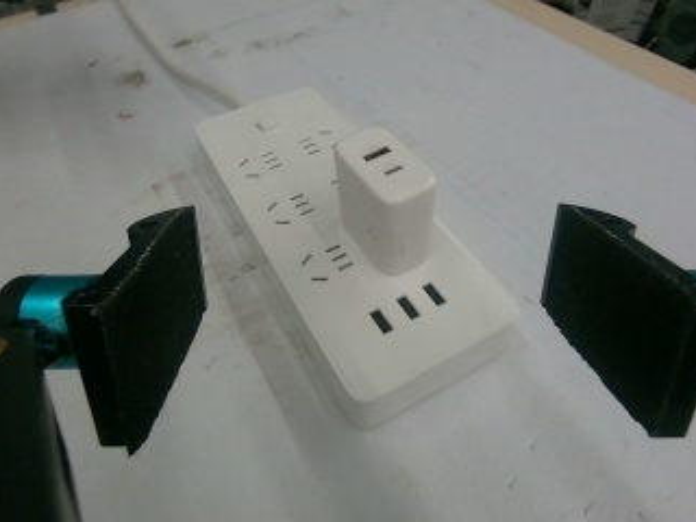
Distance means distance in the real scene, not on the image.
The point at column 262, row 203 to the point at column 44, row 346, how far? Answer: 18.3 centimetres.
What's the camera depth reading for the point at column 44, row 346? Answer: 7.6 centimetres.
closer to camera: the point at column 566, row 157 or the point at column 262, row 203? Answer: The point at column 262, row 203.
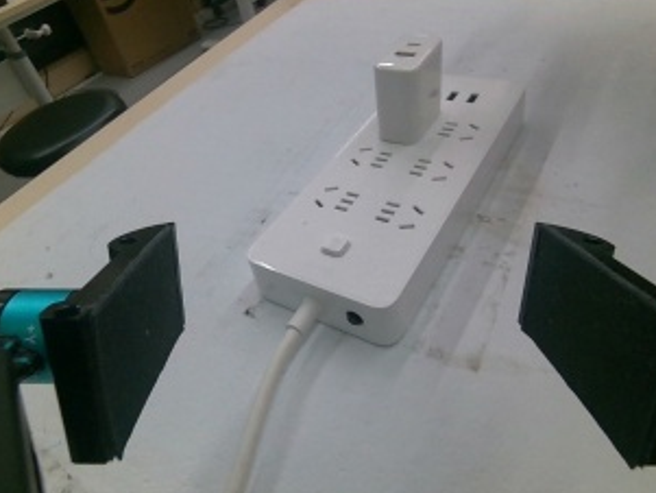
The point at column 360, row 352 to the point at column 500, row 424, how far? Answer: 6.8 centimetres.
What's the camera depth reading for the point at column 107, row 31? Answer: 227.5 centimetres.
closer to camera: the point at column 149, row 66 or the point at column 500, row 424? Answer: The point at column 500, row 424.
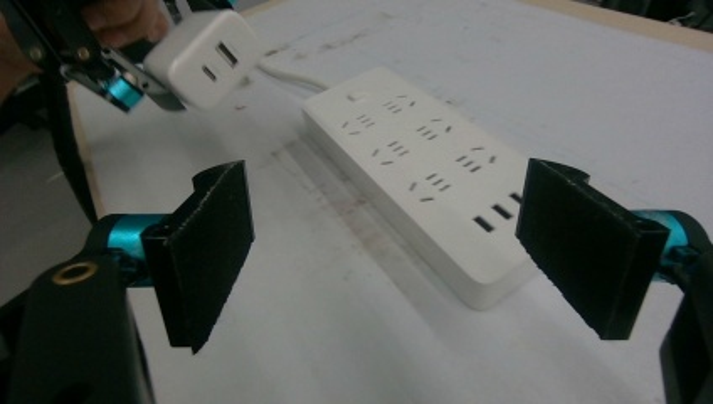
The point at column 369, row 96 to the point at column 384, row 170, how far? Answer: 8.9 centimetres.
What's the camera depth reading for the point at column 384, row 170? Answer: 24.1 centimetres.
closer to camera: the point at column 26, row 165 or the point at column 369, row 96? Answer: The point at column 369, row 96.
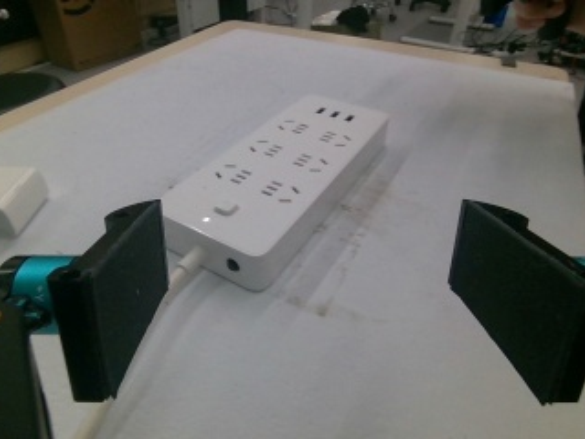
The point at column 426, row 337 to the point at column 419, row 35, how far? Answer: 298.4 centimetres.
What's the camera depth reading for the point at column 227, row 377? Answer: 19.3 centimetres.
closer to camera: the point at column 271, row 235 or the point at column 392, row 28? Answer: The point at column 271, row 235.
